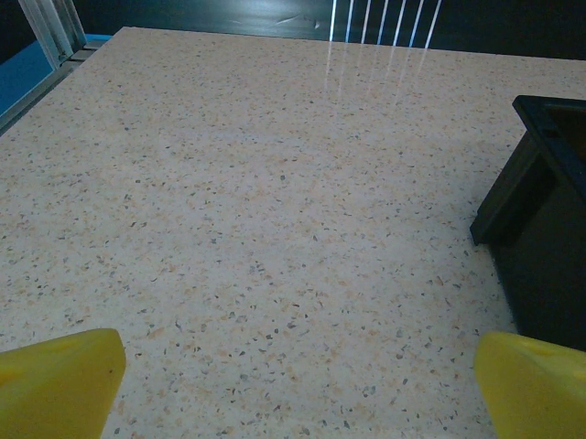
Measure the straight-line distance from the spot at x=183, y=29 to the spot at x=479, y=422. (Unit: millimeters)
I get 473 mm.

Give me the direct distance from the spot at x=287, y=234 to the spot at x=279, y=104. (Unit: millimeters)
About 150 mm, straight-line.

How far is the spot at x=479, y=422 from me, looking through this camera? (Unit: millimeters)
150 mm or so.

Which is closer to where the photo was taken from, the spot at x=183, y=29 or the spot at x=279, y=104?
The spot at x=279, y=104 is in front.

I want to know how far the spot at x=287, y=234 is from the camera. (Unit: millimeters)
About 216 mm.

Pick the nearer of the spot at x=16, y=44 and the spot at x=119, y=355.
The spot at x=119, y=355 is nearer the lens.

